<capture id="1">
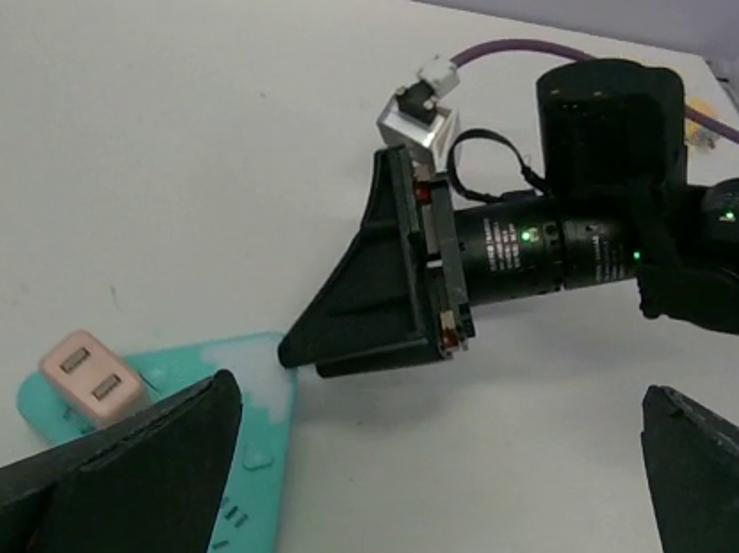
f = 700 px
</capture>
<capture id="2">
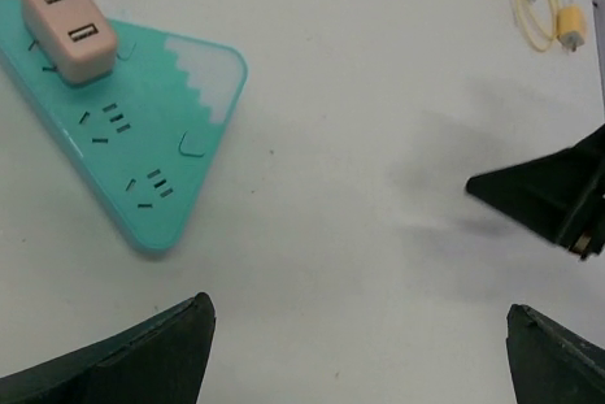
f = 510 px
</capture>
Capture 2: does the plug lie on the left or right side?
Left
